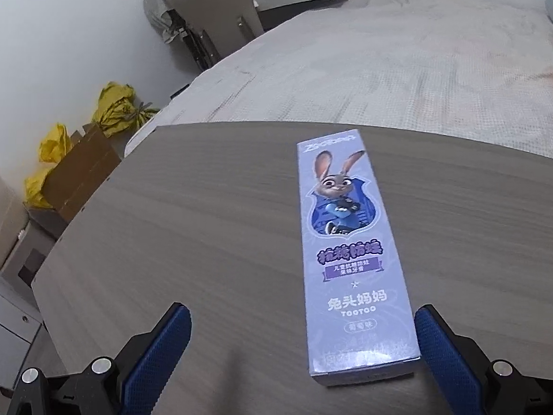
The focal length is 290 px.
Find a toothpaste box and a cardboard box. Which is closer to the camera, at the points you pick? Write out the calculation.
Toothpaste box: pixel (359, 316), depth ≈ 11.3 cm
Cardboard box: pixel (91, 158), depth ≈ 97.2 cm
Depths: 11.3 < 97.2
Closer: toothpaste box
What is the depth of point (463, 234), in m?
0.153
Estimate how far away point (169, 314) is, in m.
0.099
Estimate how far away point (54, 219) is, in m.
0.896
